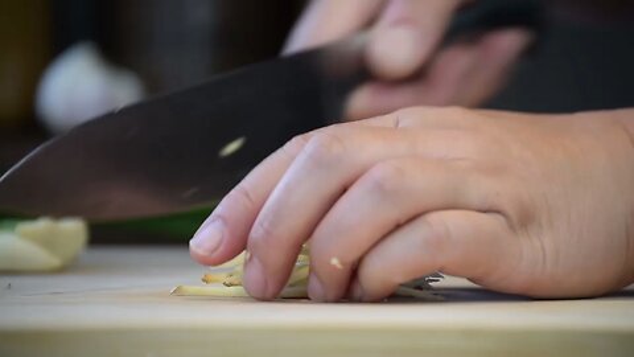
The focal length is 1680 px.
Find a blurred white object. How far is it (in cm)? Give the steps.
Position in the image: (83, 87)
Endpoints: (36, 102), (134, 73)
Apparent size = √((134 - 36)² + (102 - 73)²) = 102 px
Real size ≈ 5.2 cm
Depth = focal length · real size / apparent size = 1680 · 5.2 / 102 = 85.6 cm
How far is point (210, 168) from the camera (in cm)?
44.3
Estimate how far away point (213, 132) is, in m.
0.45
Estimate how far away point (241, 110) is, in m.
0.45
